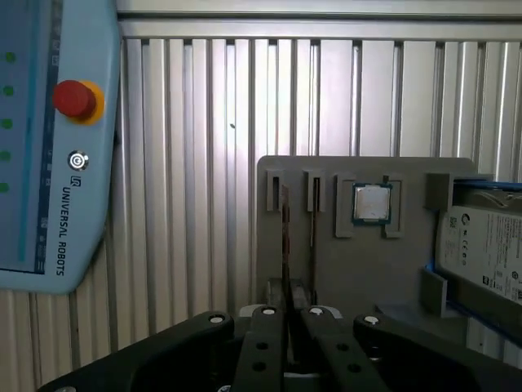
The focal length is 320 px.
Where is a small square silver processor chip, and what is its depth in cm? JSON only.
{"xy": [372, 198], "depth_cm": 29.1}
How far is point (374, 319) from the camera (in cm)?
11.4
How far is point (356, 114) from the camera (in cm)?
30.4
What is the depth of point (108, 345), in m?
0.32
